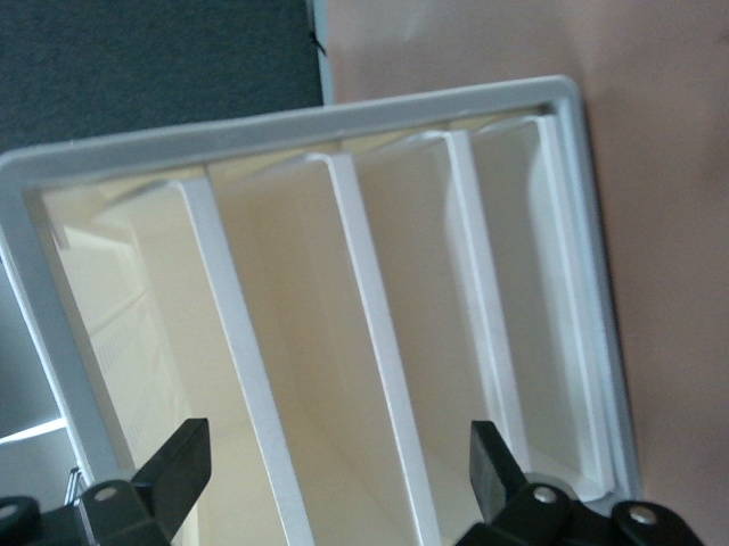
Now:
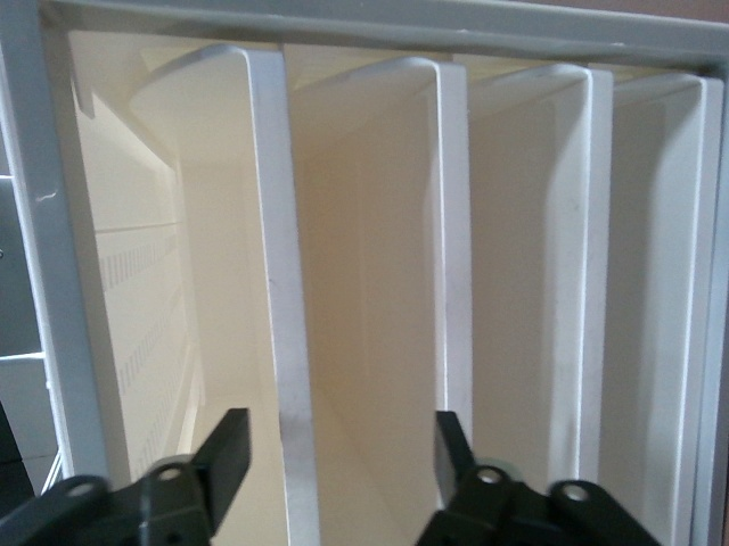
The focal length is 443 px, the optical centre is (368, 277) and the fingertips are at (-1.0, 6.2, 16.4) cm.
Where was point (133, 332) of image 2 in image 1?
[130, 399]
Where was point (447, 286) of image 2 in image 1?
[371, 319]
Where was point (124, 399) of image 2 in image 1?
[134, 454]
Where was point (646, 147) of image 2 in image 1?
[515, 167]
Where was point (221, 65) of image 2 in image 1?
[162, 194]
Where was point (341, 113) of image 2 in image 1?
[267, 185]
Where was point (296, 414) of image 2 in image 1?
[273, 442]
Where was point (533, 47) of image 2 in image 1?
[400, 125]
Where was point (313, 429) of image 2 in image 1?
[288, 450]
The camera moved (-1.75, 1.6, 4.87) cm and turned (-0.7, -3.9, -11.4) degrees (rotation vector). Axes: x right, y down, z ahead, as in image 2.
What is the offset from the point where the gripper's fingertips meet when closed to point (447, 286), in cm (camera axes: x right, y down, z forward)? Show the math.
In image 1: (371, 319)
Lens distortion: small
Corrected for the turn = (371, 319) rotated by (0.7, 3.9, 11.4) degrees = (393, 316)
Shift in x = 393 - 447 = -54 px
Pixels from centre = 393 - 368 = 25 px
Depth = (focal length * move right - pixels from centre * move ahead) / shift = (443 * (-1.75) - 25 * 4.87) / (-54) = (-775.25 - 121.75) / (-54) = -897 / (-54) = 16.6 cm
Right of the camera = (x - centre x) * depth / focal length = (447 - 368) * 16.6 / 443 = 3.0 cm
Down from the camera = (y - centre y) * depth / focal length = (286 - 277) * 16.6 / 443 = 0.3 cm
From the fingertips = (right, down, depth) - fingertips = (3.0, 0.3, 16.6) - (-1.0, 6.2, 16.4) = (4.0, -5.9, 0.2) cm
Is that point where the fingertips would close? no
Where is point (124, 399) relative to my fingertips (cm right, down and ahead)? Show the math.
In image 1: (134, 454)
Lens distortion: small, but the point shifts too little to triangulate reliably
Depth: about 19.7 cm
Right of the camera = (x - centre x) * depth / focal length = (124 - 368) * 19.7 / 443 = -10.9 cm
Down from the camera = (y - centre y) * depth / focal length = (399 - 277) * 19.7 / 443 = 5.4 cm
From the fingertips = (right, down, depth) - fingertips = (-10.9, 5.4, 19.7) - (-1.0, 6.2, 16.4) = (-9.9, -0.8, 3.3) cm
Is that point where the fingertips would close? no
